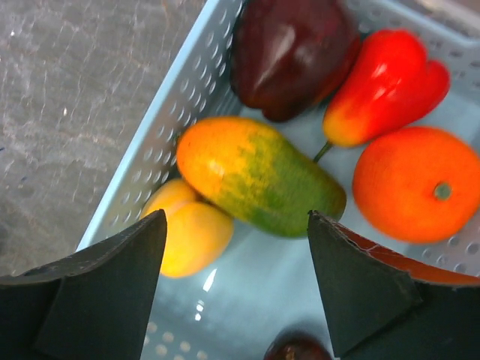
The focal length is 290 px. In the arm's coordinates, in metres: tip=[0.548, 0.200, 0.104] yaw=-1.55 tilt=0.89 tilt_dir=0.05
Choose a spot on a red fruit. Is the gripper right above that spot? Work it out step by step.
Red fruit: at (295, 48)
Spot straight below the gripper: (238, 209)
Error right in the picture ≈ 0.034 m
Error up in the picture ≈ 0.093 m
Picture right, in the arm's axes = (cos(yaw), sin(yaw)) = (cos(-1.55), sin(-1.55)) = (0.021, -1.000)
Picture up, in the arm's axes = (-sin(yaw), cos(yaw)) = (1.000, 0.021)
Move = error right × picture right + error up × picture up = 0.034 × (0.021, -1.000) + 0.093 × (1.000, 0.021) = (0.094, -0.032) m
Target = tip + move = (0.548, 0.200) + (0.094, -0.032) = (0.642, 0.168) m
Distance to move = √(0.094² + (-0.032)²) = 0.099 m
Lined up (within 0.02 m)? 0.099 ≥ 0.02, so no
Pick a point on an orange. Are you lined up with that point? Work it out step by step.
Orange: at (415, 185)
Spot straight below the gripper: (238, 209)
Error right in the picture ≈ 0.104 m
Error up in the picture ≈ 0.014 m
Picture right, in the arm's axes = (cos(yaw), sin(yaw)) = (cos(-1.55), sin(-1.55)) = (0.021, -1.000)
Picture up, in the arm's axes = (-sin(yaw), cos(yaw)) = (1.000, 0.021)
Move = error right × picture right + error up × picture up = 0.104 × (0.021, -1.000) + 0.014 × (1.000, 0.021) = (0.016, -0.104) m
Target = tip + move = (0.548, 0.200) + (0.016, -0.104) = (0.564, 0.096) m
Distance to move = √(0.016² + (-0.104)²) = 0.105 m
Lined up (within 0.02 m)? 0.105 ≥ 0.02, so no
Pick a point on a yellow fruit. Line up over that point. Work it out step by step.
Yellow fruit: at (199, 228)
Spot straight below the gripper: (238, 209)
Error right in the picture ≈ -0.024 m
Error up in the picture ≈ -0.011 m
Picture right, in the arm's axes = (cos(yaw), sin(yaw)) = (cos(-1.55), sin(-1.55)) = (0.021, -1.000)
Picture up, in the arm's axes = (-sin(yaw), cos(yaw)) = (1.000, 0.021)
Move = error right × picture right + error up × picture up = -0.024 × (0.021, -1.000) + (-0.011) × (1.000, 0.021) = (-0.012, 0.024) m
Target = tip + move = (0.548, 0.200) + (-0.012, 0.024) = (0.536, 0.224) m
Distance to move = √((-0.012)² + 0.024²) = 0.027 m
Already lined up (within 0.02 m)? 0.027 ≥ 0.02, so no
